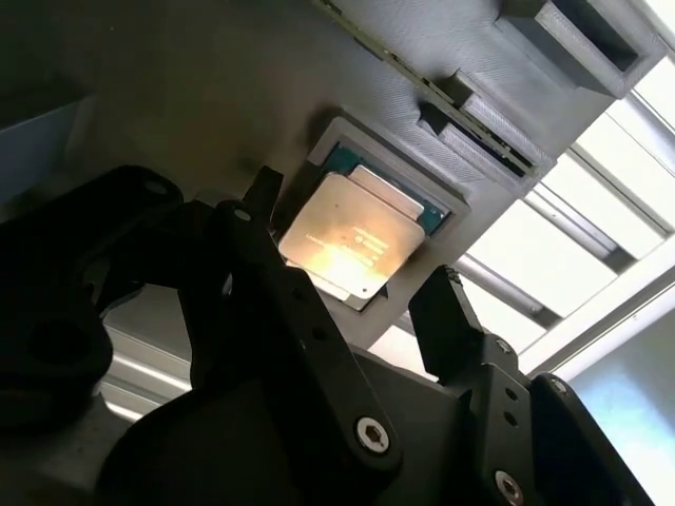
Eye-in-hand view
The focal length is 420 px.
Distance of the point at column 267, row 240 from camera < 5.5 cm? No
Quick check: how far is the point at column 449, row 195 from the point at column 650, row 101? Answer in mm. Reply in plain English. The point at column 449, row 195 and the point at column 650, row 101 sit about 78 mm from each other.
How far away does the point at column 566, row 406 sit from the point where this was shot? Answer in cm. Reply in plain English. The distance between the lens and the point at column 566, row 406 is 9.9 cm.
